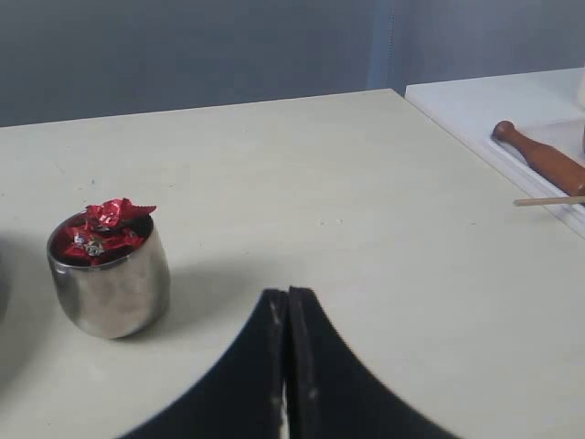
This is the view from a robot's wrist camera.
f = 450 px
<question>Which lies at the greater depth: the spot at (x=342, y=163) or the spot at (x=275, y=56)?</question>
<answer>The spot at (x=275, y=56) is farther.</answer>
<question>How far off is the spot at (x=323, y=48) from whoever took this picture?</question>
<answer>Estimated at 91 cm.</answer>
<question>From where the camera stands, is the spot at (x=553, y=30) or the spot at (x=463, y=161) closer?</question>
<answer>Looks like the spot at (x=463, y=161).</answer>
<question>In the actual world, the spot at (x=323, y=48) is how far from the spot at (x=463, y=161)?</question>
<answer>About 49 cm.</answer>
